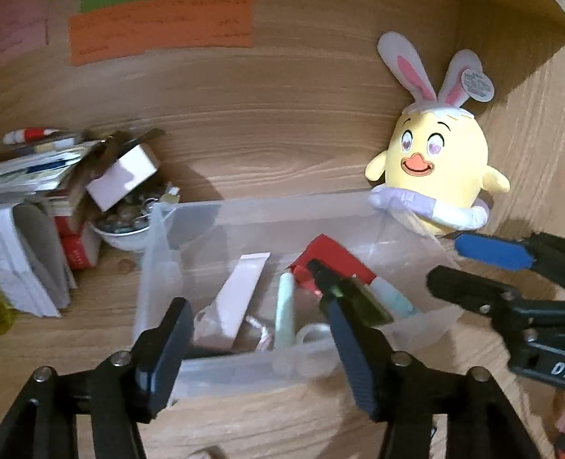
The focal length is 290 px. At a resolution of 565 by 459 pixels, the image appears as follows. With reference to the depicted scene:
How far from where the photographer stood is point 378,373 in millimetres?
72

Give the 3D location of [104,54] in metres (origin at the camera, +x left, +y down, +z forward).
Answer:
(0.189, -0.192, 0.221)

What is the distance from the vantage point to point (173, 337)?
0.089 m

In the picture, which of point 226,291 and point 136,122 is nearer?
point 226,291

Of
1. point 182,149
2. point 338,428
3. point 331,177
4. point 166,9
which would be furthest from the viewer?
point 331,177

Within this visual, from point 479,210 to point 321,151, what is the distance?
231 millimetres

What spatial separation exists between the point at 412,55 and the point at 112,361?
1.375 ft

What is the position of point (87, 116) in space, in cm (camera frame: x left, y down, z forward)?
(22.3, -13.3, 25.4)

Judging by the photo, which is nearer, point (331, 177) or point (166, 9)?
point (166, 9)

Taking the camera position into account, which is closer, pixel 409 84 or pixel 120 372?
pixel 120 372

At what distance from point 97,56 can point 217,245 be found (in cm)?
25.5

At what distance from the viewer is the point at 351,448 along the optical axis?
0.162 metres

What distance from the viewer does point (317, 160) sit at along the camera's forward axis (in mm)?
397

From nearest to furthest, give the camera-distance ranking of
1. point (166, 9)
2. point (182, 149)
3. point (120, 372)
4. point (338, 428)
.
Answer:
point (120, 372), point (338, 428), point (166, 9), point (182, 149)

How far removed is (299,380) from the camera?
203 mm

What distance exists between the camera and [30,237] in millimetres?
170

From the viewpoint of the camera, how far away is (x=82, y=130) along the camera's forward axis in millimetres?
260

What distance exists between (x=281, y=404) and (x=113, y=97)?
13.71 inches

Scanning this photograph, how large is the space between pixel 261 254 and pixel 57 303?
8.72 inches

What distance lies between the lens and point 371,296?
0.732ft

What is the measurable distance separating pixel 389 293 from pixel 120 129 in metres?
0.345

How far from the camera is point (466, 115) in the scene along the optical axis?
0.287 metres

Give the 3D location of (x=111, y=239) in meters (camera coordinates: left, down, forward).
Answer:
(0.175, 0.010, 0.254)
